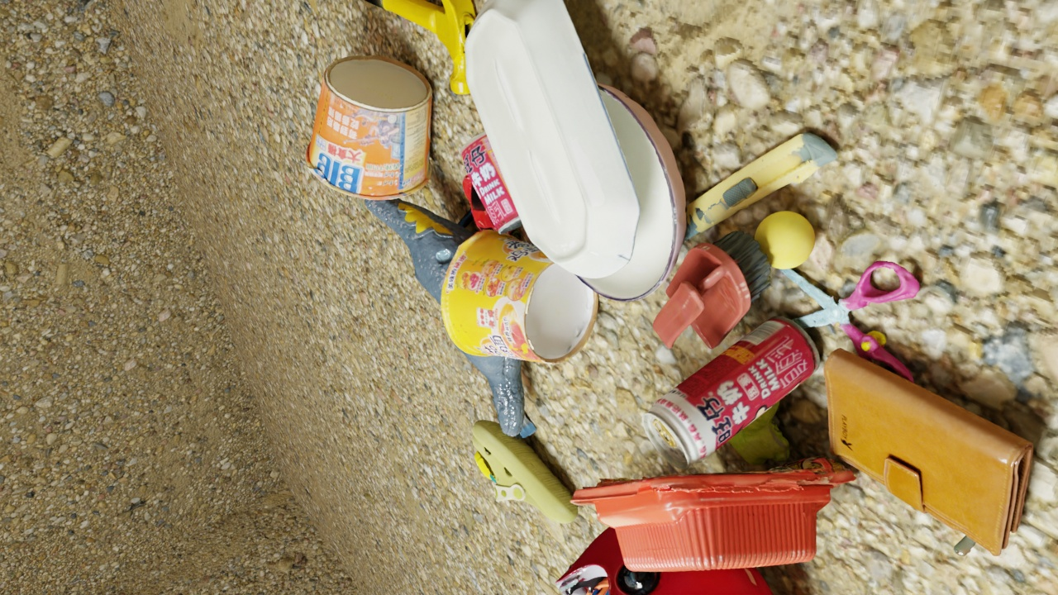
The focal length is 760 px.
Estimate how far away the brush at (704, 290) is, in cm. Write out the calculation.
Edge pixels: (753, 237), (666, 346)
Actual span parallel to the image plane ≈ 10.4 cm
Span in pixels = sqrt((753 - 666)^2 + (346 - 237)^2) = 139 px
Distance = focal length * actual span / span in pixels = 760 * 10.4 / 139 = 56.9 cm
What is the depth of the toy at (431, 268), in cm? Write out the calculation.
Edge pixels: (386, 200), (530, 435)
Actual span parallel to the image plane ≈ 33.2 cm
Span in pixels = sqrt((530 - 386)^2 + (435 - 200)^2) = 276 px
Distance = focal length * actual span / span in pixels = 760 * 33.2 / 276 = 91.4 cm
